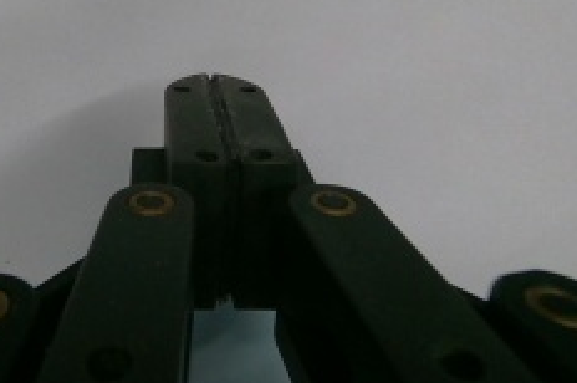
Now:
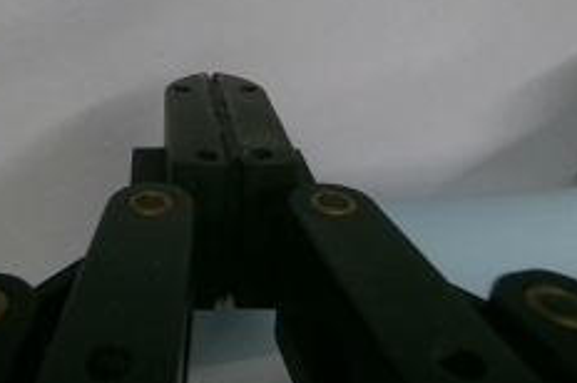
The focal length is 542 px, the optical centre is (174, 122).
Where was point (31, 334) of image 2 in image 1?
on the gripper
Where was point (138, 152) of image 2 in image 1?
on the gripper
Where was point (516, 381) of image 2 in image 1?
on the gripper
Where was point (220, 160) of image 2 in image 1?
on the gripper
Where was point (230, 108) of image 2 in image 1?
on the gripper
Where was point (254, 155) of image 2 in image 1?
on the gripper
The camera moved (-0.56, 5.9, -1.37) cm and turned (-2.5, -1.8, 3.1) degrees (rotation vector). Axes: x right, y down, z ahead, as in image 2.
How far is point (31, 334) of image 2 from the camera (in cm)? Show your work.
Match in image 1: it moves with the camera, so can't triangulate
Depth by eye ≈ 5.9 cm
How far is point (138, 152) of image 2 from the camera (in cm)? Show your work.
Match in image 1: it moves with the camera, so can't triangulate
Depth by eye ≈ 9.3 cm
